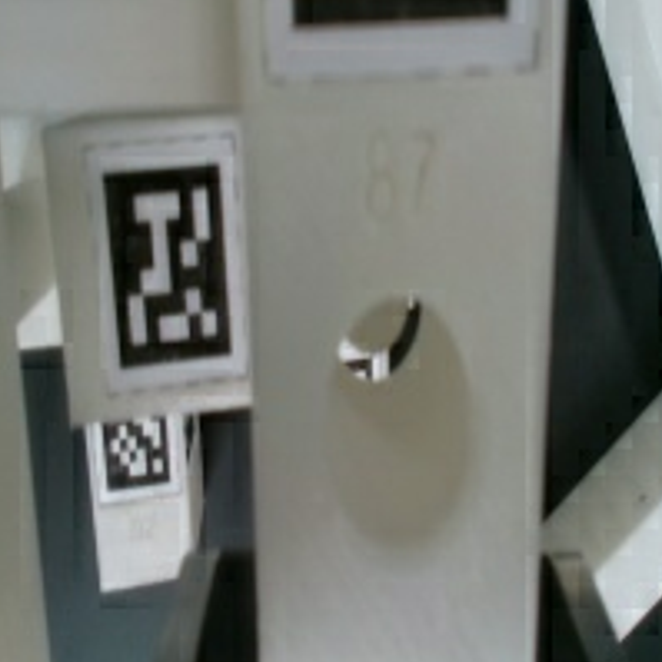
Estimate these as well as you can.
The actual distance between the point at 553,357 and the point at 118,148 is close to 17.3 centimeters.
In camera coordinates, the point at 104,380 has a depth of 9.5 centimeters.
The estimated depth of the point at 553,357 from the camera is 20.7 centimeters.
